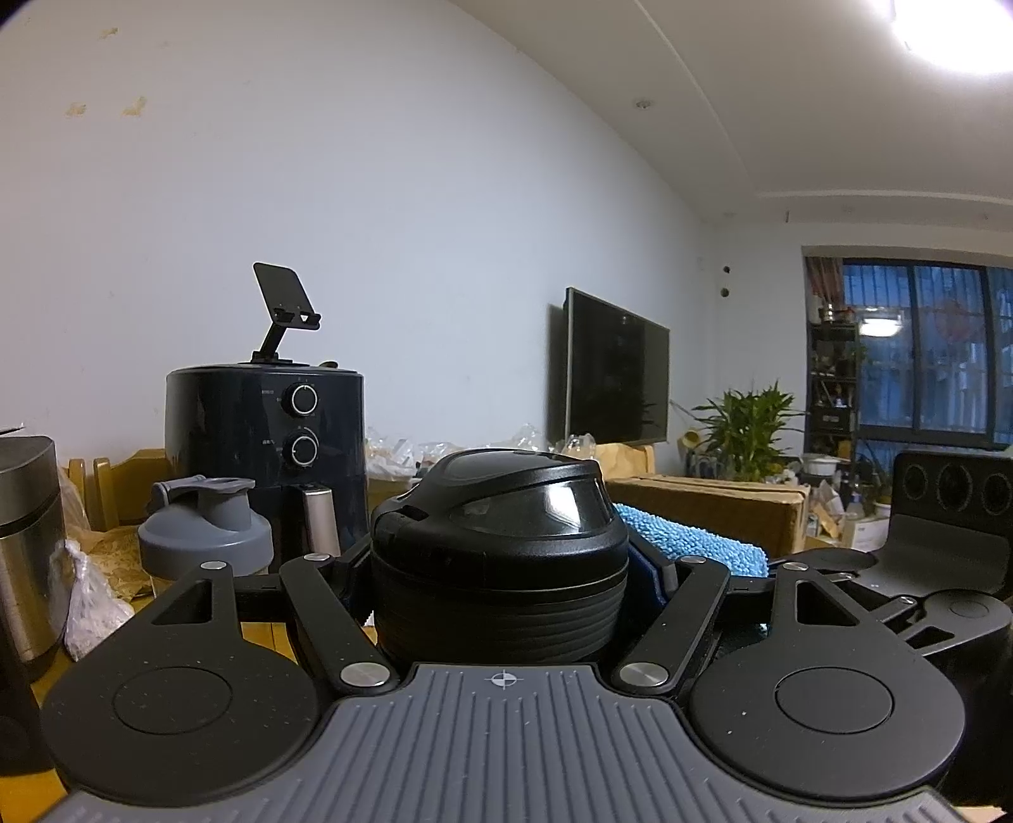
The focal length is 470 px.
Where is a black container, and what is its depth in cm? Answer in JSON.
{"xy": [500, 549], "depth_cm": 9.0}
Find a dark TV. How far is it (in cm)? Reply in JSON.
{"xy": [613, 366], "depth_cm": 178.8}
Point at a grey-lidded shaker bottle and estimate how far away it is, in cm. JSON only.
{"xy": [203, 537], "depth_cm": 21.9}
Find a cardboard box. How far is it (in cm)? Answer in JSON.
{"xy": [714, 512], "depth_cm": 45.0}
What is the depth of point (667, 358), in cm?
221.2
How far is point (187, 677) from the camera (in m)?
0.05
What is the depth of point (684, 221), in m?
2.60
